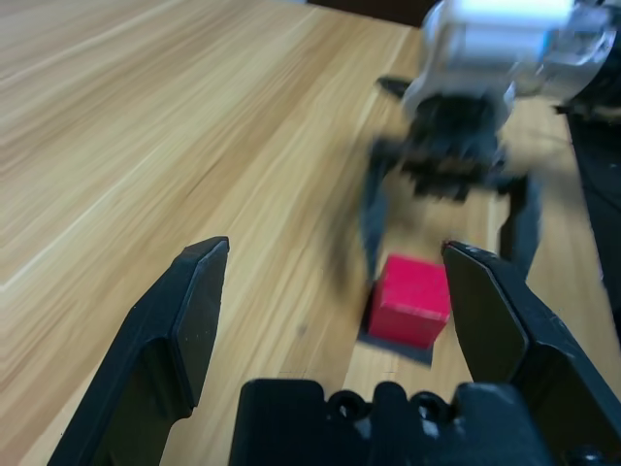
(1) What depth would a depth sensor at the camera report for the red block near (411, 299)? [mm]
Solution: Depth: 227 millimeters.
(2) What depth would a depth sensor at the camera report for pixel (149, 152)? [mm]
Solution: Depth: 363 millimeters.
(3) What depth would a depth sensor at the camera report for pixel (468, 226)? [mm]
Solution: Depth: 331 millimeters.
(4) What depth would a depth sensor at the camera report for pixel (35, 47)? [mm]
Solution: Depth: 489 millimeters.
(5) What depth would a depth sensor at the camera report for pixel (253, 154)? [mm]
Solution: Depth: 375 millimeters.
